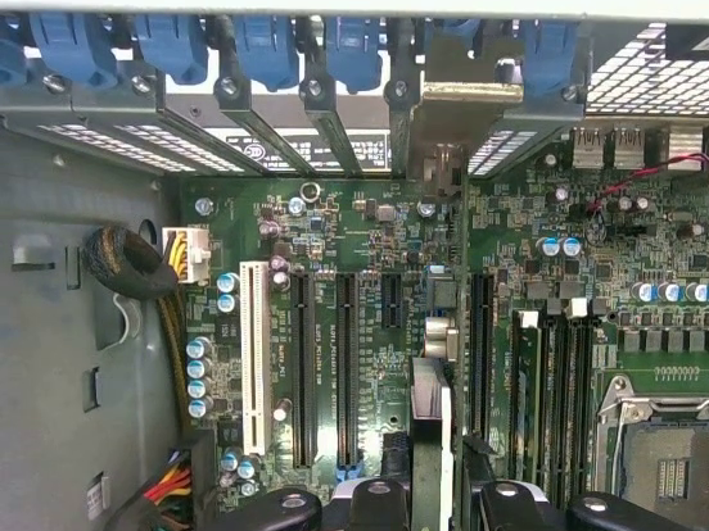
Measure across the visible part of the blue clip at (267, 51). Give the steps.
Physical span ≈ 1.2 cm
Edges: (240, 57), (294, 47)
Span in pixels = √((294 − 240)² + (57 − 47)²) = 55 px
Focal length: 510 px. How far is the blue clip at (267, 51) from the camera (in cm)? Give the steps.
Distance = focal length × physical span ÷ span in pixels = 510 × 1.2 ÷ 55 = 11.1 cm
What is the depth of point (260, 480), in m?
0.236
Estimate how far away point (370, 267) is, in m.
0.233
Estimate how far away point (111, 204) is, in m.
0.184
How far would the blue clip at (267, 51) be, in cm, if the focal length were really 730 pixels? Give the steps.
Distance = focal length × physical span ÷ span in pixels = 730 × 1.2 ÷ 55 = 15.9 cm
